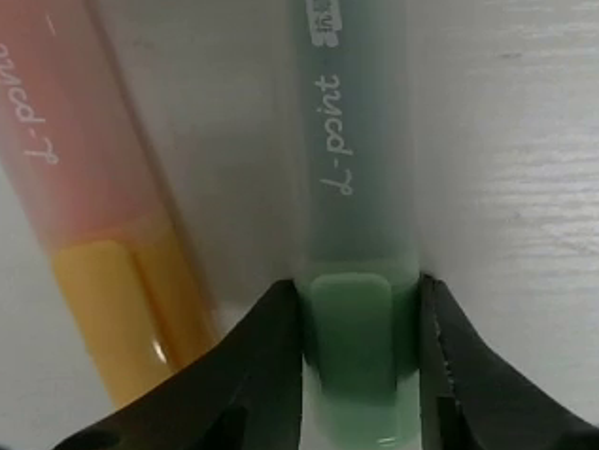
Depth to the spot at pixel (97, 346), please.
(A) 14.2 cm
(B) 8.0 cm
(A)
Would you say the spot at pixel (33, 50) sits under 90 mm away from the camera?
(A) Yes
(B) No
(B)
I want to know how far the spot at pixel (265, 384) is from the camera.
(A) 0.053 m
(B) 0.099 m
(B)
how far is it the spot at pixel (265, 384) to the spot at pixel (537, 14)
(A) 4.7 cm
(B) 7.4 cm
(B)
